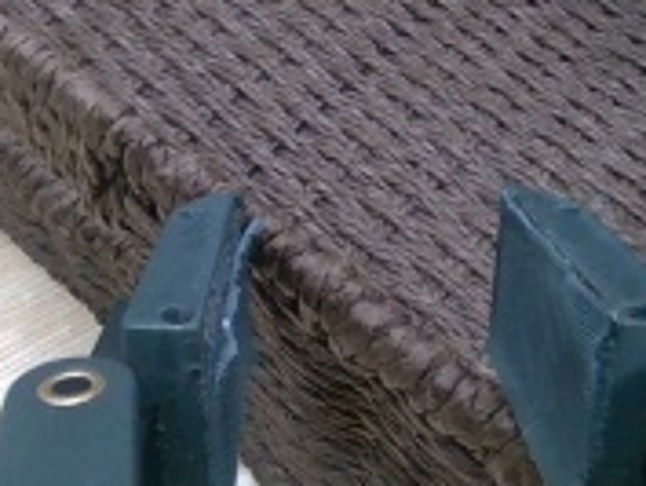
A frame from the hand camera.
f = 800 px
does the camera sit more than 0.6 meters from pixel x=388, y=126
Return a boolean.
False
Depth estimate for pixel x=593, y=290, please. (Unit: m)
Roughly 0.08 meters.
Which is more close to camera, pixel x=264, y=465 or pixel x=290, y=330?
pixel x=290, y=330
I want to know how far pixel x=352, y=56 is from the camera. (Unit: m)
Roughly 0.28 meters from the viewpoint.
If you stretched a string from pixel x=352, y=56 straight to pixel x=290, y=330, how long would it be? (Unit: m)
I'd say 0.18 meters.
